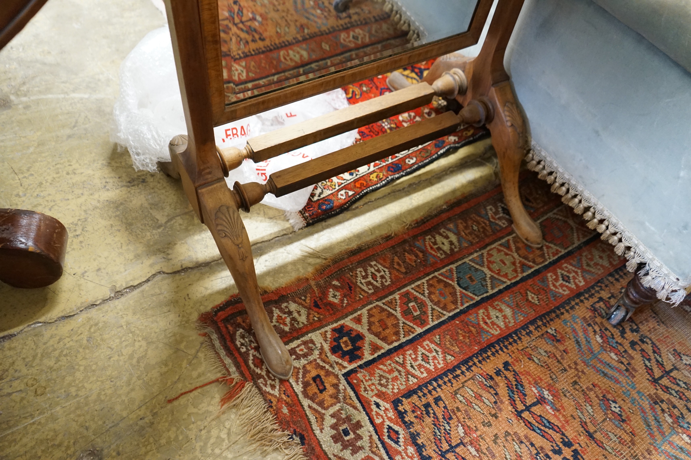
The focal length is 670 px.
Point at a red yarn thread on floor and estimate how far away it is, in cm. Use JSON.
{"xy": [215, 380], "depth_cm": 116.1}
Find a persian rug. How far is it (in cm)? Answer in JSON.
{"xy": [386, 167], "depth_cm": 147.1}
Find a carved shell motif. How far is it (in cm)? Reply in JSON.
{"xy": [231, 227], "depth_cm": 112.6}
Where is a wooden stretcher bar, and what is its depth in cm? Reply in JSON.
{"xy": [362, 154], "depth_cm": 125.4}
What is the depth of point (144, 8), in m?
1.721
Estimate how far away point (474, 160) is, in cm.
152.0
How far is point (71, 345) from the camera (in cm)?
117.2
